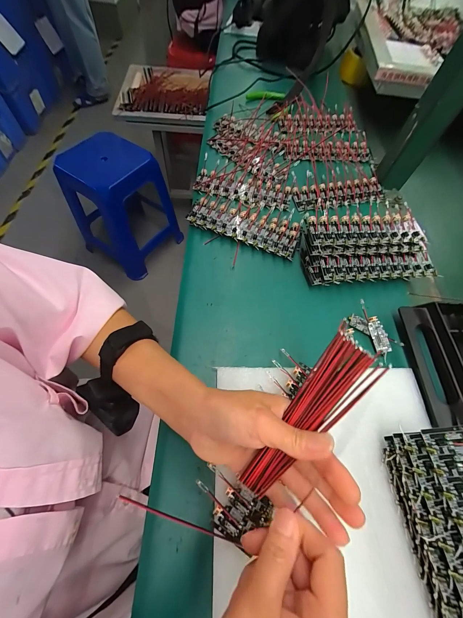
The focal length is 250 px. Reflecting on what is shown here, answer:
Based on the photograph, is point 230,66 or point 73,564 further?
point 230,66

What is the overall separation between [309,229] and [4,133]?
2095mm

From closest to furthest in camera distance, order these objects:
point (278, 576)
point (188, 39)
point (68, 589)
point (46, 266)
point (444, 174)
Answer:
point (278, 576) → point (46, 266) → point (68, 589) → point (444, 174) → point (188, 39)

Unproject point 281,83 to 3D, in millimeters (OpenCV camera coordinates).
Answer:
(111, -500, 547)

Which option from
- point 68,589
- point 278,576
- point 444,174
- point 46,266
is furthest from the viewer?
point 444,174

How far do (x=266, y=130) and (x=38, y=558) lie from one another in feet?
2.046

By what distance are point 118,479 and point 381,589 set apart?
0.288 meters

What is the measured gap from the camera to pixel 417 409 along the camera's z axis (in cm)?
25.9

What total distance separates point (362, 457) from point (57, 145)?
7.839ft

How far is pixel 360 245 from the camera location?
32.2 cm

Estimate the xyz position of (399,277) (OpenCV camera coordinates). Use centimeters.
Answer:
(22.3, -4.2, 32.7)

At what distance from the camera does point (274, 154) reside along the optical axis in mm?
438

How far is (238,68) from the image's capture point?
2.072 feet

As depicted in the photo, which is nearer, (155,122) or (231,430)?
(231,430)

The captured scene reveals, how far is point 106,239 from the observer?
1.285 m

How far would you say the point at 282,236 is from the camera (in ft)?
1.167

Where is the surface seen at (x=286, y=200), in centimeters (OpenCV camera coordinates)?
(8.8, -17.4, 39.7)

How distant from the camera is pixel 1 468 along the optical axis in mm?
167

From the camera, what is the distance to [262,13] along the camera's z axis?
2.510 feet

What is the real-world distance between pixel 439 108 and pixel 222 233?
32.6cm

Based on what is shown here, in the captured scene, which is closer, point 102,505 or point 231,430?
point 231,430

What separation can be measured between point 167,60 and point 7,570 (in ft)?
7.259

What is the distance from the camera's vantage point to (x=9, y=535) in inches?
6.57
